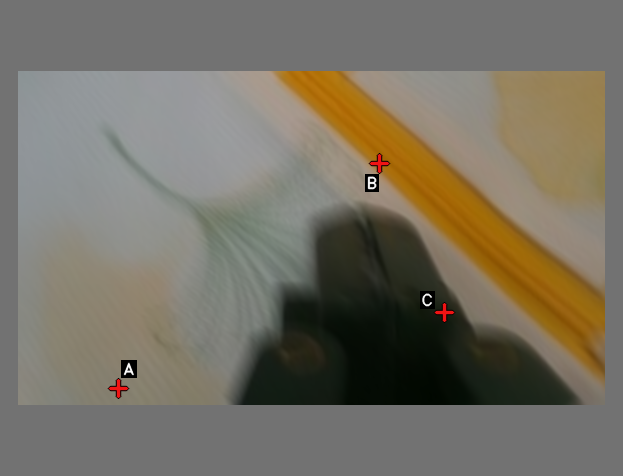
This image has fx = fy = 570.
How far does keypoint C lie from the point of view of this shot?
About 0.072 m.
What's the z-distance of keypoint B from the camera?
Keypoint B sits about 0.120 m away.
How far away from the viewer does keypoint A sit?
The camera is 0.114 m from keypoint A.
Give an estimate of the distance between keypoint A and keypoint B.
Roughly 0.070 m in a straight line.
